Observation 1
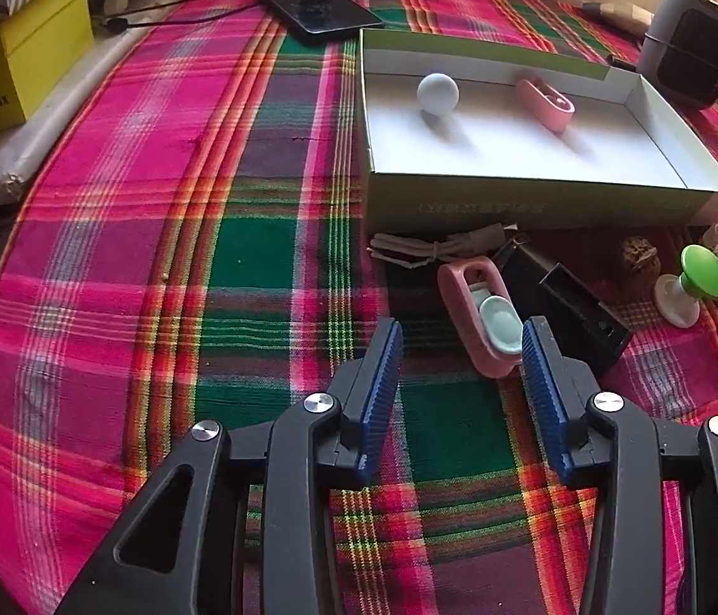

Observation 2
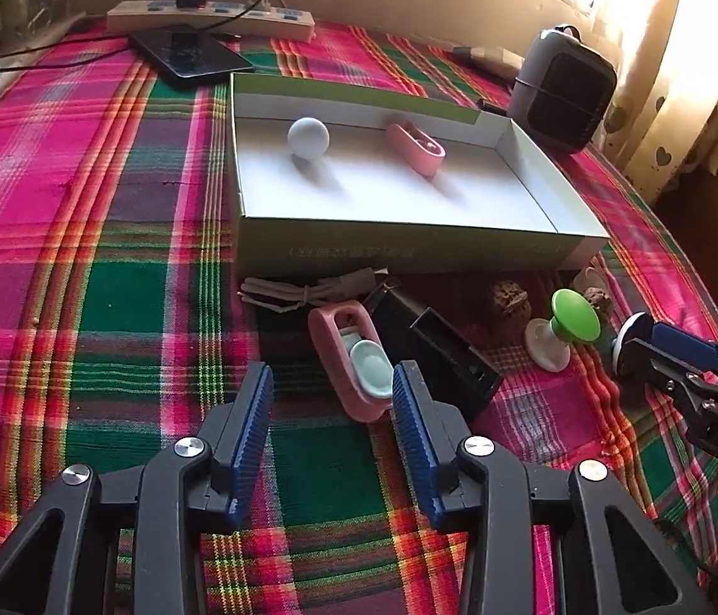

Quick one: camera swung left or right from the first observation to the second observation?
right
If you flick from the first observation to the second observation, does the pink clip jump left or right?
left
